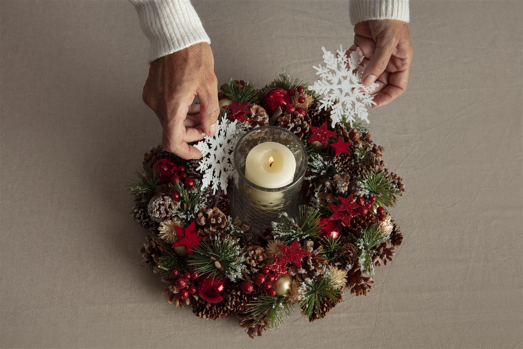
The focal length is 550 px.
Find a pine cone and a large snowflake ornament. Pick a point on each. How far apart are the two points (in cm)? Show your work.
Pine cone: at (309, 263), depth ≈ 68.5 cm
Large snowflake ornament: at (343, 87), depth ≈ 76.4 cm
Offset in the image plane ≈ 23.8 cm
Depth offset = 76.4 - 68.5 = 7.9 cm
Distance = √(offset in the image plane² + depth offset²) = √(23.8² + 7.9²) = 25.1 cm
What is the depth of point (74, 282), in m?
0.780
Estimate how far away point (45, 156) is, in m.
0.865
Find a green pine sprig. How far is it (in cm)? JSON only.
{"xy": [218, 258], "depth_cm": 69.0}
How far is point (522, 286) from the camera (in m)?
0.804
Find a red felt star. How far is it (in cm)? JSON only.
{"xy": [188, 237], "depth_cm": 70.1}
